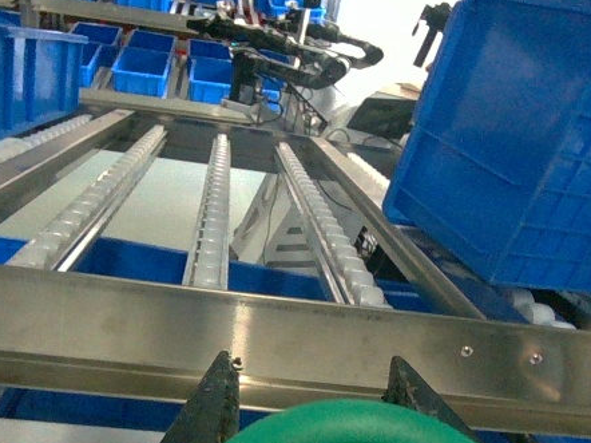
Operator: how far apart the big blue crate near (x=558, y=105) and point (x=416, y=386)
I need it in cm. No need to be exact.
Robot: Close to 37 centimeters.
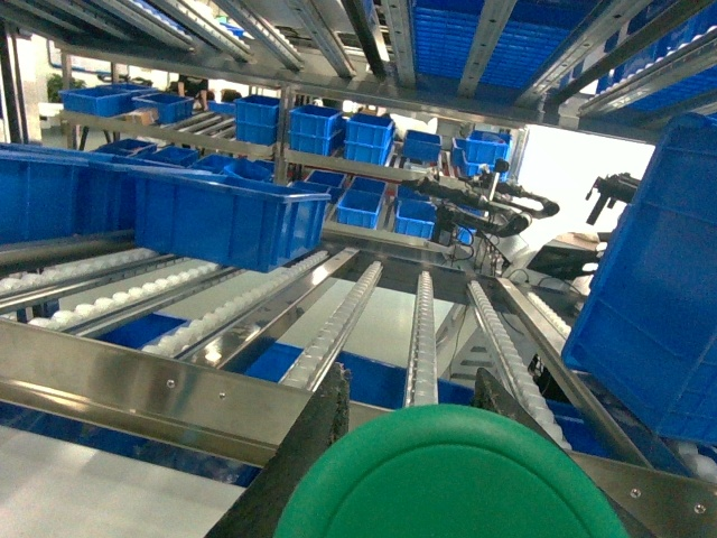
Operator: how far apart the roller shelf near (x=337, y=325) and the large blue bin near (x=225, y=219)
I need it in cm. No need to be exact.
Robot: Close to 36 centimeters.
